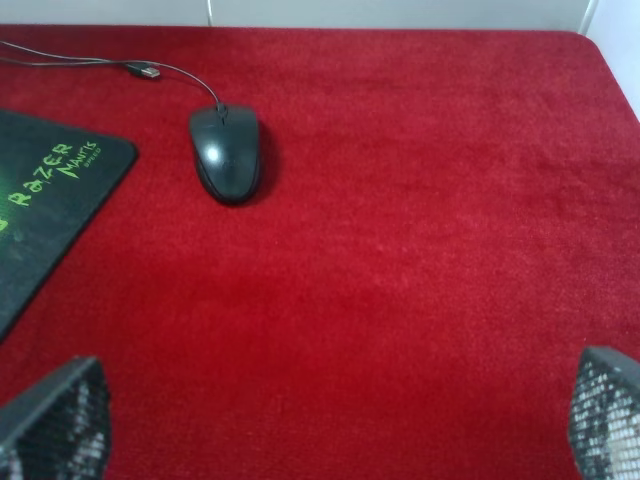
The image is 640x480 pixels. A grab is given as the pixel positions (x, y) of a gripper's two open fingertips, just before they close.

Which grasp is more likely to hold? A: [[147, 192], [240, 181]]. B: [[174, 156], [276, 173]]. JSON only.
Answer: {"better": "B", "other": "finger_hits_object"}

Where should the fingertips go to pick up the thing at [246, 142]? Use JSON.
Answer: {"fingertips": [[179, 159], [273, 150]]}

